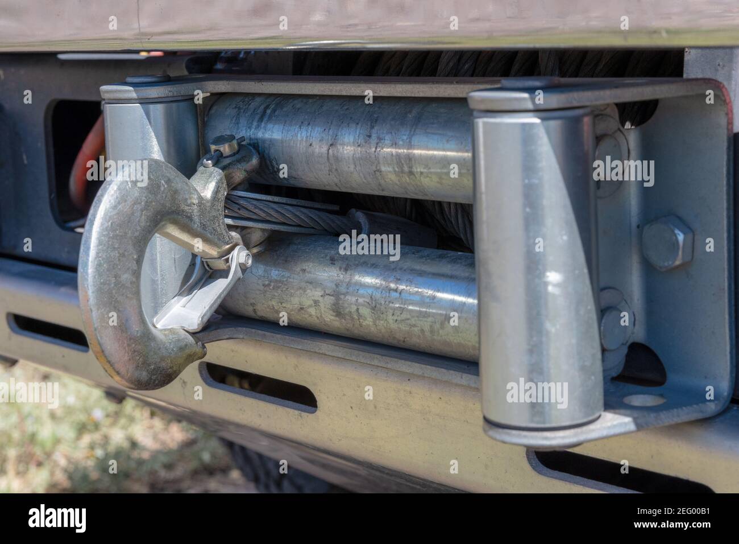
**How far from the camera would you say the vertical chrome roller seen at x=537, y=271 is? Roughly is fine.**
Approximately 53 centimetres

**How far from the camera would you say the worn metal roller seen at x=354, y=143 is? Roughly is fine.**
Approximately 64 centimetres

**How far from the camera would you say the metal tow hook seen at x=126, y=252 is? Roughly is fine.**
Approximately 59 centimetres

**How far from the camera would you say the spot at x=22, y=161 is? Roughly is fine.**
Approximately 88 centimetres

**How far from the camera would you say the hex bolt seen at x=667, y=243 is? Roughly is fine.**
Approximately 58 centimetres

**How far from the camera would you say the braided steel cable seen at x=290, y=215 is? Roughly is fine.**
Approximately 68 centimetres

